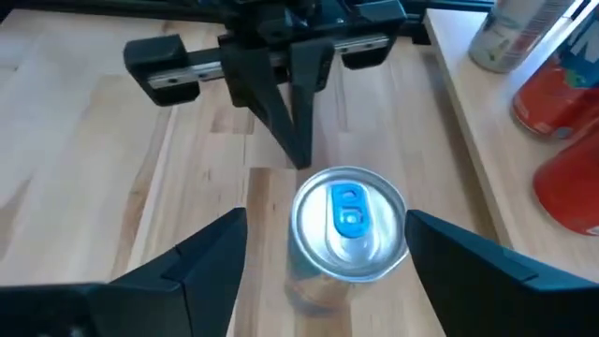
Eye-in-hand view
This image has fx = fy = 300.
On a mirror-reversed display of this view, which side of the red canned beverage at pixel (556, 99) would the can at pixel (346, 242) show up on, left or right?
Answer: Right
If I put my fingers on the right side of the red canned beverage at pixel (556, 99), from the camera's view, are they between the red canned beverage at pixel (556, 99) and the can at pixel (346, 242)?
Answer: No
If the gripper always grabs whichever remaining object is closest to the camera, would it grab the red canned beverage at pixel (556, 99) later than the can at pixel (346, 242)?
Answer: Yes
